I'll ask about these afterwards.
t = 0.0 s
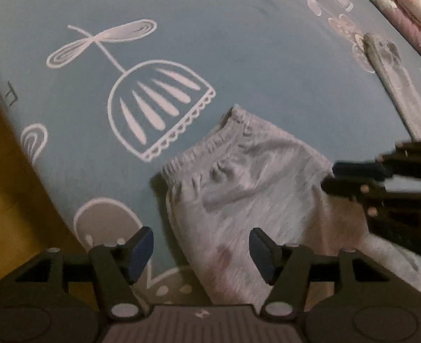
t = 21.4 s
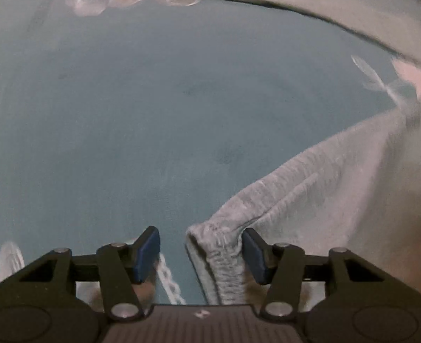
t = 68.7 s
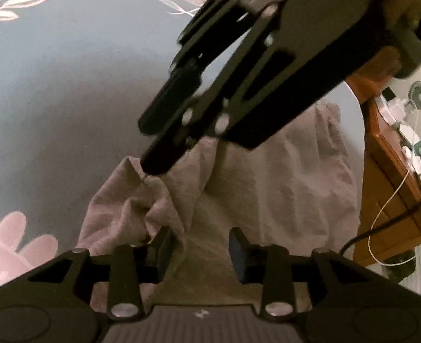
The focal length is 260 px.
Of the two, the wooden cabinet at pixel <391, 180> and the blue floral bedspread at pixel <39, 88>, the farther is the wooden cabinet.
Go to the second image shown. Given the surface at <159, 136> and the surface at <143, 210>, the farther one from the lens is the surface at <159, 136>.
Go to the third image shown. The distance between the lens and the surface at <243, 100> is 8.4cm.
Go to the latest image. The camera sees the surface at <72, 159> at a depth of 15.8cm.
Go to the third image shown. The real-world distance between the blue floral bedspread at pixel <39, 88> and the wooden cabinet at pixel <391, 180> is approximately 74.5cm.
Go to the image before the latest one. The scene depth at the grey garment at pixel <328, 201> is 16.2cm.
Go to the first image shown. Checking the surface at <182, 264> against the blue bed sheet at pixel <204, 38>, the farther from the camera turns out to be the blue bed sheet at pixel <204, 38>.
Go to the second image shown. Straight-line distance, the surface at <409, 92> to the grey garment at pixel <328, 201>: 27.3cm.
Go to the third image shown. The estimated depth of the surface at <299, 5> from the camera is 7.0cm.
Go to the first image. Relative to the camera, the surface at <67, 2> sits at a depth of 21.3cm.
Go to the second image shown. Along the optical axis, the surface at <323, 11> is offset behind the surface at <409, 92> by 7.7cm.
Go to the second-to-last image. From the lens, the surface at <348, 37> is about 32.7cm away.
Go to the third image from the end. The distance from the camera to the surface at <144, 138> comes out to 19.5cm.
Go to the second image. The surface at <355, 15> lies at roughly 38.4cm from the camera.
